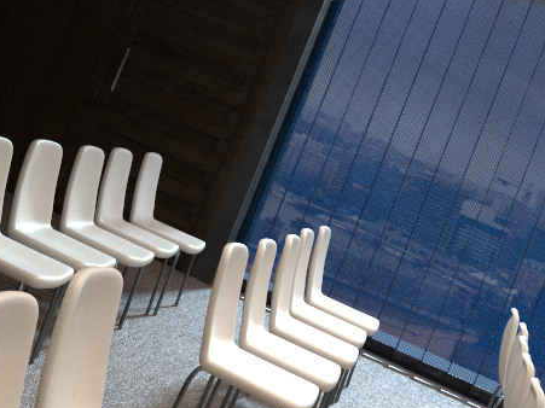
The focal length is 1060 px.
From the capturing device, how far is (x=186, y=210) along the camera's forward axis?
28.0ft

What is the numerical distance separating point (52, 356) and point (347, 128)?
5.90m

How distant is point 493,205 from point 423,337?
113 cm

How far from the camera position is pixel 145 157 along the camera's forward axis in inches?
269

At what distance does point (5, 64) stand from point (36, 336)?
4.02 m

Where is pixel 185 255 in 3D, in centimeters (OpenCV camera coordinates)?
(-69, 39, 848)

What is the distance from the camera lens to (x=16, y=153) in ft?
28.7

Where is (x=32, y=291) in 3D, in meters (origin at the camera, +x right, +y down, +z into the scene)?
(-1.36, 0.49, 6.08)

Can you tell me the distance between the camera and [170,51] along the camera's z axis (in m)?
8.54

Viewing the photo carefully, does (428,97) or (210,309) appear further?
(428,97)

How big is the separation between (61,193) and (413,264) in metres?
2.88

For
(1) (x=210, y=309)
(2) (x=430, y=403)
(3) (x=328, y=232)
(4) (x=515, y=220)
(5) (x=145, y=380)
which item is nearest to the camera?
(1) (x=210, y=309)

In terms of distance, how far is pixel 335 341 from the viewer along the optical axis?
18.9 ft

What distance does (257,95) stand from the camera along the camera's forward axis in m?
8.35

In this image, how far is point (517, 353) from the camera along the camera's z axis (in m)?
5.33

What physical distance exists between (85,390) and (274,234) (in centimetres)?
554

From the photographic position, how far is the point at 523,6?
8.19 m

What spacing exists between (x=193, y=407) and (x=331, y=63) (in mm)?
3900

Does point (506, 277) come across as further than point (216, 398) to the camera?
Yes

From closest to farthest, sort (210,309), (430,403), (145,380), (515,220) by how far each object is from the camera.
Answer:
(210,309), (145,380), (430,403), (515,220)

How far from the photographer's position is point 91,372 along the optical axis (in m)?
3.07

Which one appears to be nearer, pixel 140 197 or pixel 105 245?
pixel 105 245

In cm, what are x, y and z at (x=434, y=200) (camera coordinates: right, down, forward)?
(124, -4, 833)
